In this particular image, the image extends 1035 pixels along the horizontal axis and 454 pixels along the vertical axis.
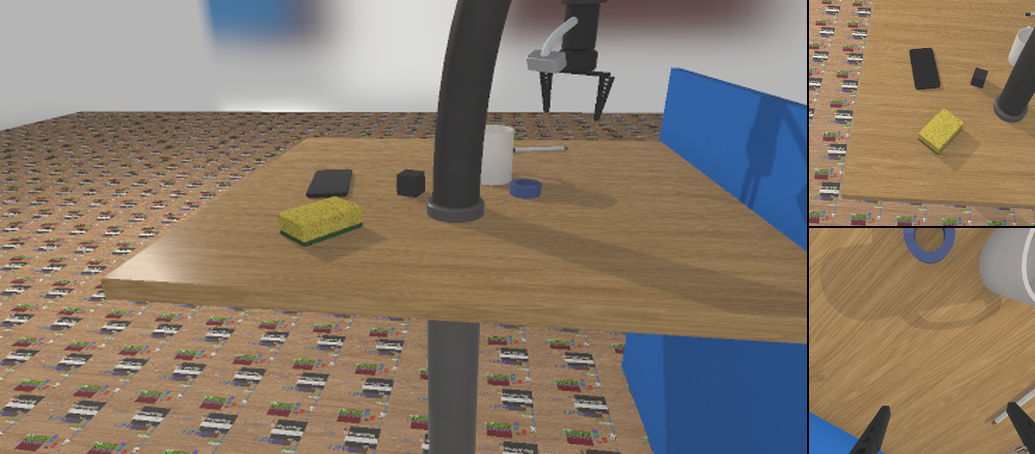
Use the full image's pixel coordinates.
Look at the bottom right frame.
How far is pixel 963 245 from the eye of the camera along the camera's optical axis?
0.168 metres

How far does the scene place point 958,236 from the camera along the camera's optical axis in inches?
6.51

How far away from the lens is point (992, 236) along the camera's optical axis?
150 millimetres

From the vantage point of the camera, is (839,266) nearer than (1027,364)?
Yes

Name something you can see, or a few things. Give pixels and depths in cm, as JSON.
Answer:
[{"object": "pencil", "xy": [1024, 398], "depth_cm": 24.7}]

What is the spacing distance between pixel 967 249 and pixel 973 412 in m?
0.268

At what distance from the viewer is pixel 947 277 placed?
0.601ft

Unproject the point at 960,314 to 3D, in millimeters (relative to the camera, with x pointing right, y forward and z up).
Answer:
(53, 201, 36)

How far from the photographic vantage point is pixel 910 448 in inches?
12.78

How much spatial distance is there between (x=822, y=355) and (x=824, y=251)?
0.139 metres

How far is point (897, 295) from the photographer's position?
196 mm

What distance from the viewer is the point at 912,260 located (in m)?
0.179

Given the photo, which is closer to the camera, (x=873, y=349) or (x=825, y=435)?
(x=873, y=349)

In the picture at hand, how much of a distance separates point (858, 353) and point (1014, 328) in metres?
0.231

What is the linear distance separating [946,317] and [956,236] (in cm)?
9.3

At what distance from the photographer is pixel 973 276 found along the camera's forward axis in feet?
0.593

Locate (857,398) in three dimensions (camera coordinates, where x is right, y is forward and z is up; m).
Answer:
(-0.110, 0.272, -0.100)

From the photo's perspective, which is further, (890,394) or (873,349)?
(890,394)
